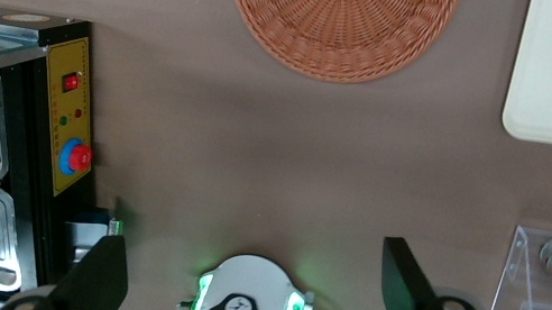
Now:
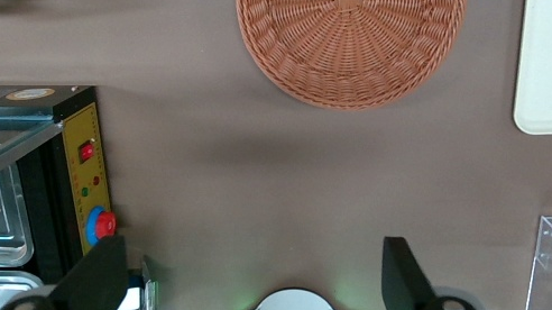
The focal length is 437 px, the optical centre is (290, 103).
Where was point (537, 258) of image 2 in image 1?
[507, 269]
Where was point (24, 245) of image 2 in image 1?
[0, 162]
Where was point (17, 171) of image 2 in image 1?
[1, 89]
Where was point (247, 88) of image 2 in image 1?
[235, 45]
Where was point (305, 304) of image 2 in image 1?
[263, 272]
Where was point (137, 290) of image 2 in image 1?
[103, 227]
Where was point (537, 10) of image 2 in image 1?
[543, 7]
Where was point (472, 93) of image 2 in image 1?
[462, 86]
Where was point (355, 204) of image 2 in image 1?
[327, 181]
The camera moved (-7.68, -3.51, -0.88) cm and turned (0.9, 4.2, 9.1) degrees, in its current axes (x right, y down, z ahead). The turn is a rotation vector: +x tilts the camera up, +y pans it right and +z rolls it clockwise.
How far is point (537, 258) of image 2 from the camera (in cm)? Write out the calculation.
Match in image 1: (507, 269)
Lens distortion: small
With the camera's turn undone = (507, 269) rotated by (-0.9, -4.2, -9.1) degrees = (493, 238)
Disparity in x = 493 − 537 = -44 px
Pixels from centre = 493 − 290 = 203 px
Depth = (focal length × move right − pixels from centre × move ahead) / disparity = (437 × (-7.68) − 203 × (-0.88)) / (-44) = (-3356.16 − (-178.64)) / (-44) = -3177.52 / (-44) = 72.2 cm
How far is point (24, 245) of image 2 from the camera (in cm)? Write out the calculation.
Match in image 1: (0, 162)
Lens distortion: small
With the camera's turn undone = (0, 162) rotated by (-0.9, -4.2, -9.1) degrees = (-35, 223)
Disparity in x = -35 − 24 = -59 px
Pixels from centre = -35 − 290 = -325 px
Depth = (focal length × move right − pixels from centre × move ahead) / disparity = (437 × (-7.68) − (-325) × (-0.88)) / (-59) = (-3356.16 − 286) / (-59) = -3642.16 / (-59) = 61.7 cm
